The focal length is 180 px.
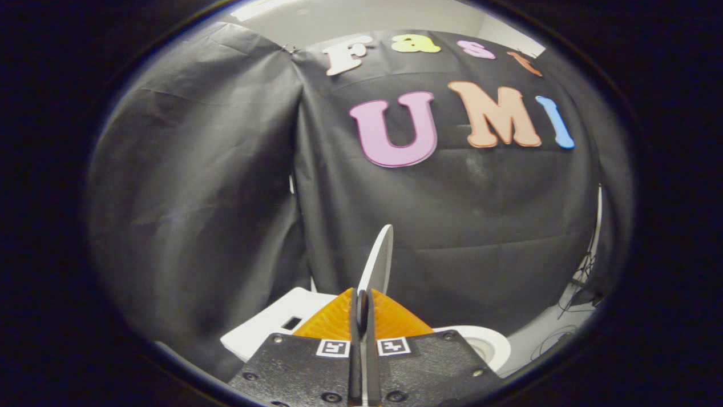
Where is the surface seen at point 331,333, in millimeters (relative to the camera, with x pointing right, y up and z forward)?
(-16, -77, 71)

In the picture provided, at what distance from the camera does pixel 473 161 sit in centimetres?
48.0

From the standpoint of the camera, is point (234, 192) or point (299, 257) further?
point (299, 257)

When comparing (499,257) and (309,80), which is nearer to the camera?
(499,257)

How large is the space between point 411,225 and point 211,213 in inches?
20.65

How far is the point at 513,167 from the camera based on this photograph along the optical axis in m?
0.439

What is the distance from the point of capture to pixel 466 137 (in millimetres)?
483

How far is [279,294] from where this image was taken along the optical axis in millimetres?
386

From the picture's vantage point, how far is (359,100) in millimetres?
587

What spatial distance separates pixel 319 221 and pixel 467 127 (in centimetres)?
59.9

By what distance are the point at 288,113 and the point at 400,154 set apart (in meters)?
0.456

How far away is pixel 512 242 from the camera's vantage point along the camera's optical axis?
1.428 feet

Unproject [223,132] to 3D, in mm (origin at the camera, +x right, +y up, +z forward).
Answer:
(-368, 220, 348)

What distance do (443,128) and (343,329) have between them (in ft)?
2.033

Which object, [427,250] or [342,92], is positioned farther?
[342,92]

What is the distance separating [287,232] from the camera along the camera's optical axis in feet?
1.556

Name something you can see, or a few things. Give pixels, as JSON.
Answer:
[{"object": "lid", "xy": [378, 258]}, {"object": "tank", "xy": [269, 329]}, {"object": "bowl", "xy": [483, 341]}]

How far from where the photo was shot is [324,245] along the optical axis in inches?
21.75
